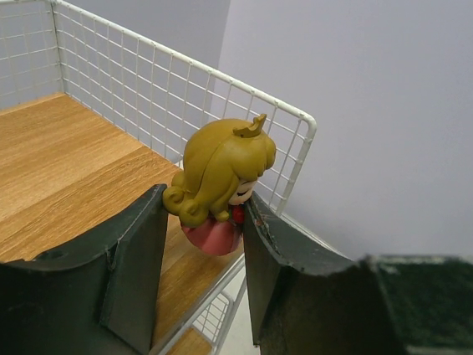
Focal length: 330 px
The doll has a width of 29 mm.
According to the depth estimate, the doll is 115 mm from the camera.
